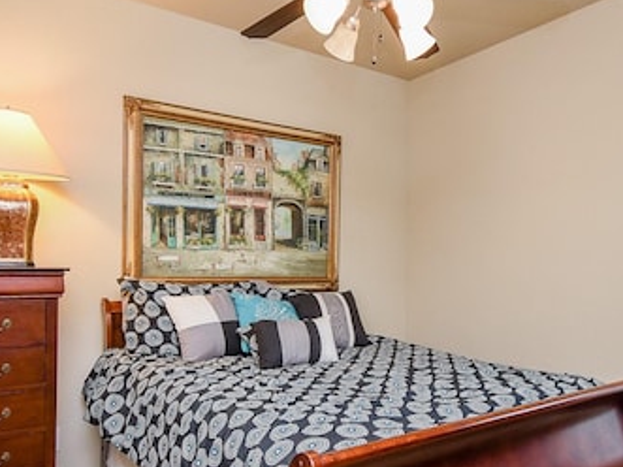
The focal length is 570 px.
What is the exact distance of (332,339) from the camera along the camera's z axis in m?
2.70

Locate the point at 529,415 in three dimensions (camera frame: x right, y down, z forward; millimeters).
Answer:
(629, 521, 1533)

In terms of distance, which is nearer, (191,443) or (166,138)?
(191,443)

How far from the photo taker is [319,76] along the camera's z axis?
376 cm

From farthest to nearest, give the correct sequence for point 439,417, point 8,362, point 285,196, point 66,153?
point 285,196 → point 66,153 → point 8,362 → point 439,417

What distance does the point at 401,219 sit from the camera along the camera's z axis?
406 centimetres

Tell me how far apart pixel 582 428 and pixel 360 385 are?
793mm

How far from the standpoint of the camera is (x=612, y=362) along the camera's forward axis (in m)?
2.61

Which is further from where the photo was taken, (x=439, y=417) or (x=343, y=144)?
(x=343, y=144)

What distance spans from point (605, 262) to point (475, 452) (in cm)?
161

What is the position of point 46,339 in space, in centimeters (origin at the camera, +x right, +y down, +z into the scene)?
(-107, 44, 247)

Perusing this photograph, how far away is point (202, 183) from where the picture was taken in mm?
3309

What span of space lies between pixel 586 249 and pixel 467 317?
95 cm

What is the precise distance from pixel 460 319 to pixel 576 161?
1243mm

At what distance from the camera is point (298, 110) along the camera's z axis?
367 centimetres

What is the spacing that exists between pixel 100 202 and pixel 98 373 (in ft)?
2.85

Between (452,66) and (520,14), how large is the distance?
0.78 meters

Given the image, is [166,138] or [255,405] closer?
[255,405]

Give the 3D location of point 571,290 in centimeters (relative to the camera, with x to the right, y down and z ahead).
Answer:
(137, 30, 283)

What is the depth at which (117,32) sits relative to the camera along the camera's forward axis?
10.3 ft

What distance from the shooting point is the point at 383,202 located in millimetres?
4006

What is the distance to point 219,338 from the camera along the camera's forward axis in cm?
269

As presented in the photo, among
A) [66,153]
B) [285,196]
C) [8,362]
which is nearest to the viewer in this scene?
[8,362]
